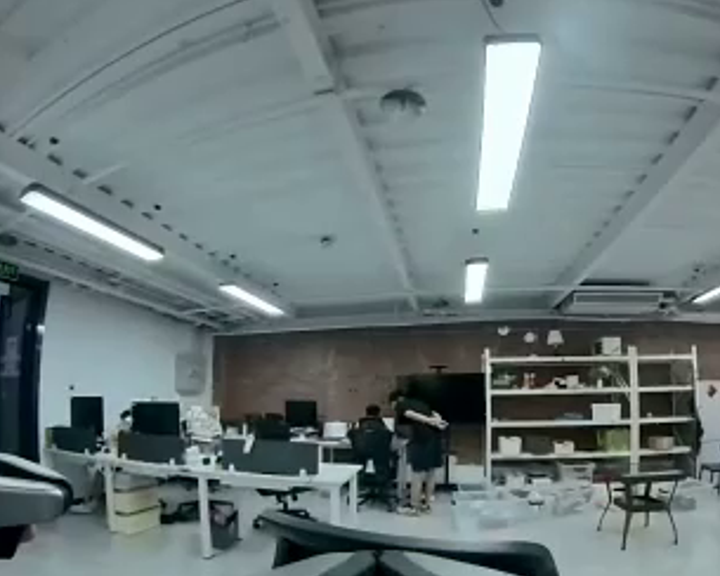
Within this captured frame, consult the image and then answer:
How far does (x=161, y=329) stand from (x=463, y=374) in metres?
4.66

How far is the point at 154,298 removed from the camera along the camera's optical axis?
4.83 meters

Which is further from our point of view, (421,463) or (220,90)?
(421,463)

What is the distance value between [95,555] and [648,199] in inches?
209.86

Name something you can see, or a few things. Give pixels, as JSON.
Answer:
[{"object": "chair", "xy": [414, 546]}]

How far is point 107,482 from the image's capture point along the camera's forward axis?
2.80 metres

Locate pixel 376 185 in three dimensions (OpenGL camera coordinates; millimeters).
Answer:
(114, 734, -2590)

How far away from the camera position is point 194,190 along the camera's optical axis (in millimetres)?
2820

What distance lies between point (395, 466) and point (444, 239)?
283.7cm

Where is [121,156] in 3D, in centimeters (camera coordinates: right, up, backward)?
(-165.6, 99.6, -231.1)

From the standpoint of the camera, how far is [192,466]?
101.96 inches

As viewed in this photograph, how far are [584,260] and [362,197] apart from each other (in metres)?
2.59

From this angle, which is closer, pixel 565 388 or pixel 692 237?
pixel 692 237

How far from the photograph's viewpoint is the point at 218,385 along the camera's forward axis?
5440 millimetres

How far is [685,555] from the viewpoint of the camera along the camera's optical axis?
164.4 centimetres

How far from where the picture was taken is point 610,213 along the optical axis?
9.571ft

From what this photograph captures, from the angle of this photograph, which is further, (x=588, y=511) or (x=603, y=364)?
(x=603, y=364)

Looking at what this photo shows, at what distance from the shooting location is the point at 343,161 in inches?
101.78
